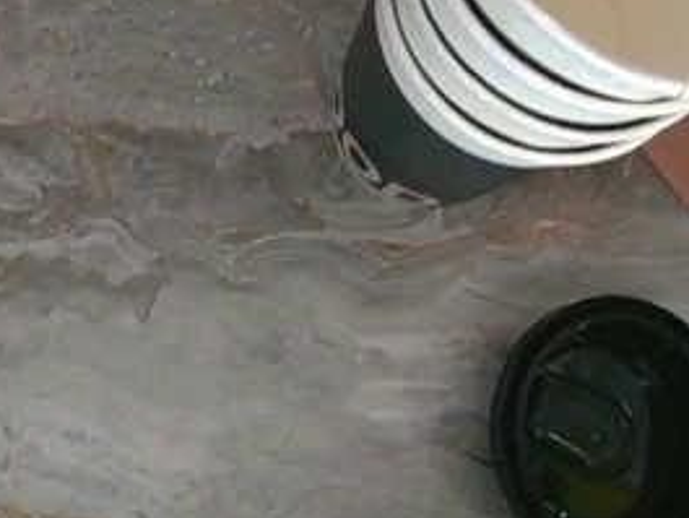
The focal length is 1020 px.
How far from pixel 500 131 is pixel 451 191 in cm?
6.3

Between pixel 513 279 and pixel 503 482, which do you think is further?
pixel 513 279

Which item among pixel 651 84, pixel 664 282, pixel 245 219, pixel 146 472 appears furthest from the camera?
pixel 664 282

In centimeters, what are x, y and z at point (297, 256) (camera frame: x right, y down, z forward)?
(-1.6, -0.1, 34.7)

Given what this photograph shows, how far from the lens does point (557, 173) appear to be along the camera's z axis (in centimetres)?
37.6

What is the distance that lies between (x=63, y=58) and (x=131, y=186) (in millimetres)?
50

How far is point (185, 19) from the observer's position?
35.3 cm

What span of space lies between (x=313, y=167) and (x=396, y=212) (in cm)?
3.3

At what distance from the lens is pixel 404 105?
0.268 metres

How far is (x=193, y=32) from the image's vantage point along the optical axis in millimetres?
353

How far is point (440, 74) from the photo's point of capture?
24.4 cm

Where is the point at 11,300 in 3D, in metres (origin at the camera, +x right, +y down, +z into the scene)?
(-0.108, 0.013, 0.322)

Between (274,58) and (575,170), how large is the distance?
116 millimetres

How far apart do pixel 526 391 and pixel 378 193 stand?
0.266 feet

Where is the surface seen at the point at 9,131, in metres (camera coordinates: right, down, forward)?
(-0.111, -0.042, 0.331)

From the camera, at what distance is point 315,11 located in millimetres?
365

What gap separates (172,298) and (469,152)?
0.120m

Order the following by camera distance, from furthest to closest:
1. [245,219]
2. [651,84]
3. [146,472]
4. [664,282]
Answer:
1. [664,282]
2. [245,219]
3. [146,472]
4. [651,84]

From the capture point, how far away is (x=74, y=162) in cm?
33.5

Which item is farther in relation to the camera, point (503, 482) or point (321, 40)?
point (321, 40)

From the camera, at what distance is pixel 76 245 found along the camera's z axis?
0.330 meters

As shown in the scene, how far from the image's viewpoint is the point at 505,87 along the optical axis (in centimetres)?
22.9
